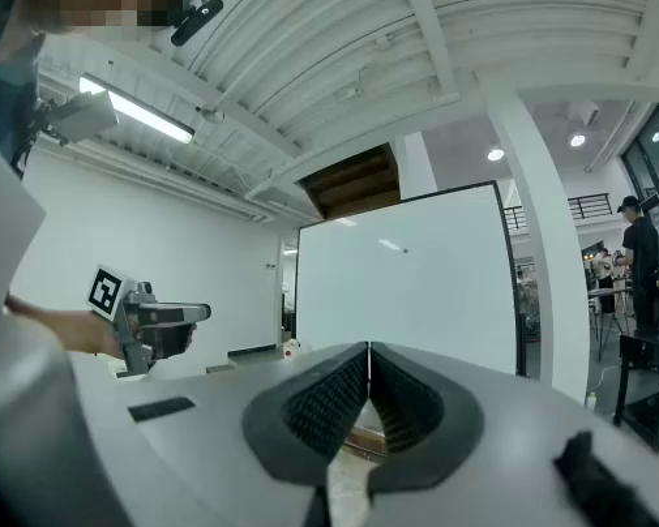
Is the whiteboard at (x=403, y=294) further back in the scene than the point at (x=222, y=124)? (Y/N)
N.
